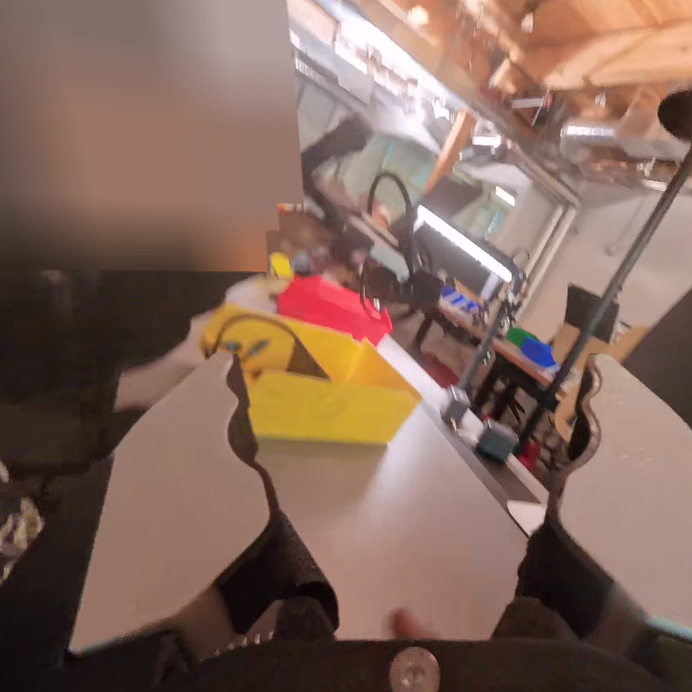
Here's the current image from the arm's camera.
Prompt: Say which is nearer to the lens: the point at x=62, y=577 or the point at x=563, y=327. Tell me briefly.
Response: Should be the point at x=62, y=577.

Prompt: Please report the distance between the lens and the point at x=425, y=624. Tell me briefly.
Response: Roughly 15.8 inches from the viewpoint.

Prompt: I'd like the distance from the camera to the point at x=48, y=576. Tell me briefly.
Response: Roughly 2.7 inches.

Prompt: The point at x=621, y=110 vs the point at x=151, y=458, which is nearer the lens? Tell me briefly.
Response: The point at x=151, y=458 is closer to the camera.

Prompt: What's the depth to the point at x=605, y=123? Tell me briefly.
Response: That's 155.9 inches.

